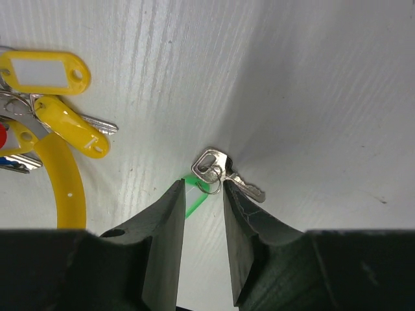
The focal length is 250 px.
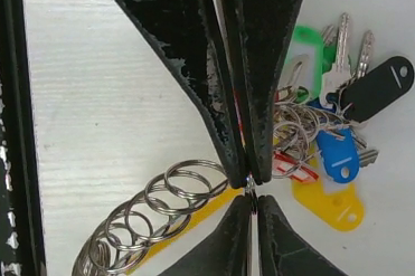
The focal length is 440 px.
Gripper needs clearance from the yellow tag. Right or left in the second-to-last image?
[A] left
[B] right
[B]

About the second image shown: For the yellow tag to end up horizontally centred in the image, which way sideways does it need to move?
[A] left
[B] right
[A]

